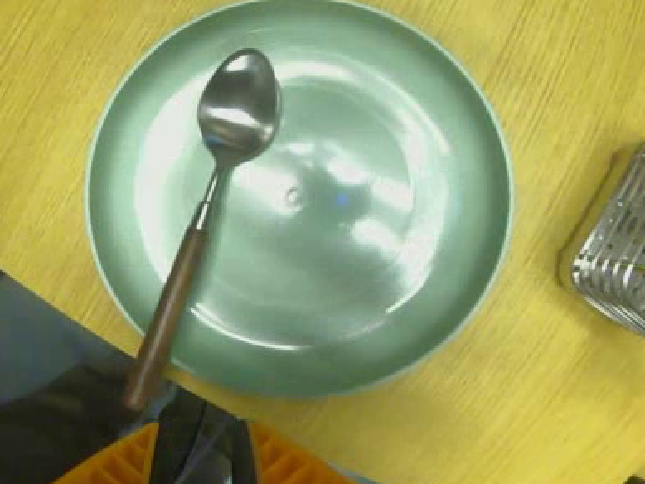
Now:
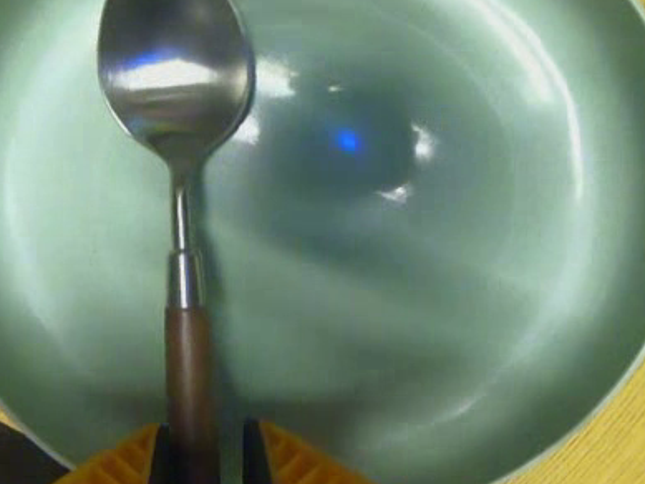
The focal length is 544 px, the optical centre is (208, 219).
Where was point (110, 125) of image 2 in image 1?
[196, 137]
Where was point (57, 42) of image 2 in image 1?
[176, 94]
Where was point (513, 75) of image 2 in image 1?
[417, 138]
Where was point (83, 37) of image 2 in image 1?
[193, 91]
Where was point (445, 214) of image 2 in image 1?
[370, 211]
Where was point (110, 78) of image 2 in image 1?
[202, 120]
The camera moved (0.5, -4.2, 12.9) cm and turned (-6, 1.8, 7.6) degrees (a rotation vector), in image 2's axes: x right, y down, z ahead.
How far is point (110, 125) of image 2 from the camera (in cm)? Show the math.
In image 1: (196, 137)
Lens distortion: too large to triangulate
Depth by eye ≈ 15.1 cm
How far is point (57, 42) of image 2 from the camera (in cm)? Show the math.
In image 1: (176, 94)
Lens distortion: too large to triangulate
Depth by eye ≈ 14.3 cm
